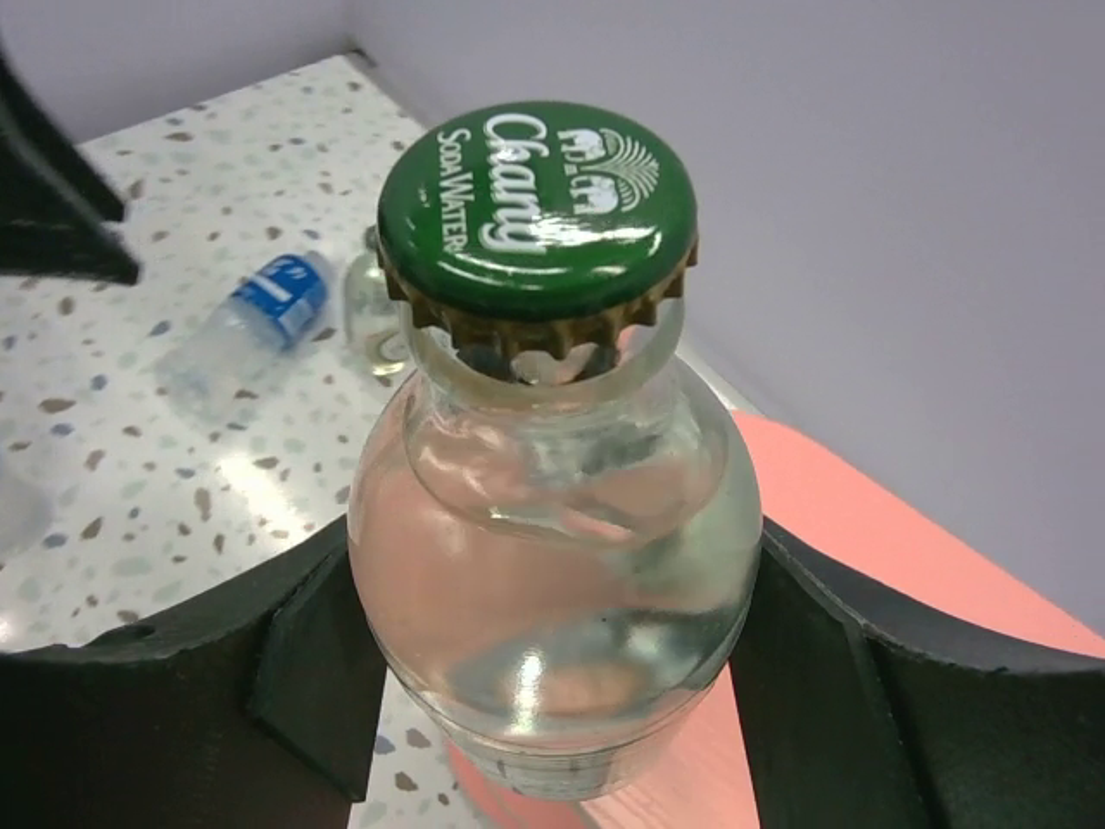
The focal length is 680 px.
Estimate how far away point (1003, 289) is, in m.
0.524
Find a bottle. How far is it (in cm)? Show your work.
Position in the image: (232, 354)
Edge pixels: (177, 407), (328, 263)
Span in the image = sqrt((328 - 177)^2 + (407 - 263)^2) = 209 px
Real span: about 21.2 cm
Depth = focal length * real span / span in the image = 680 * 21.2 / 209 = 69.0 cm
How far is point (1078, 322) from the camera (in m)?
0.501
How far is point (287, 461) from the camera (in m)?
0.605
